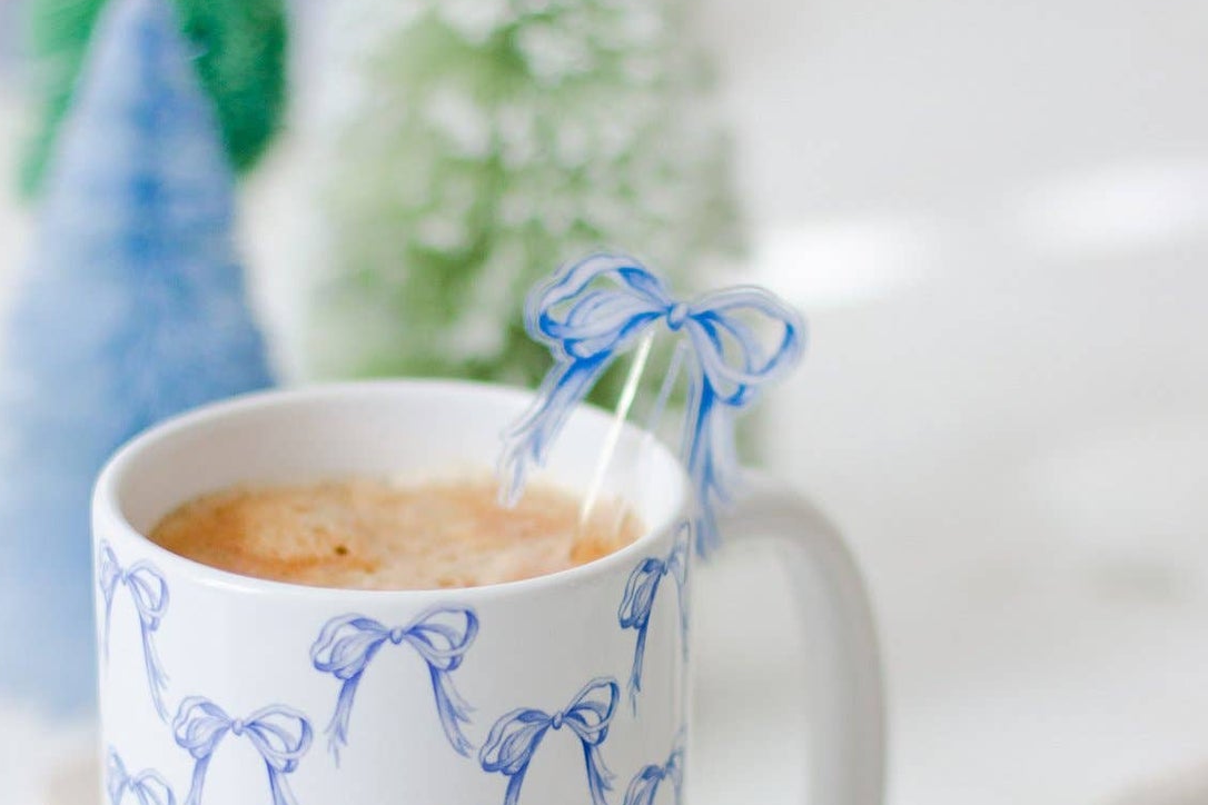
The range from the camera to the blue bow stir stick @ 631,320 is 0.579 metres.
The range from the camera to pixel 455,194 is 0.781 metres.
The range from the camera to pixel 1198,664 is 0.829 metres.
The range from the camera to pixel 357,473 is 0.616 metres.
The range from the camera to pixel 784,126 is 1.152 metres.
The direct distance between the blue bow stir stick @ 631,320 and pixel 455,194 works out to 0.208 metres.
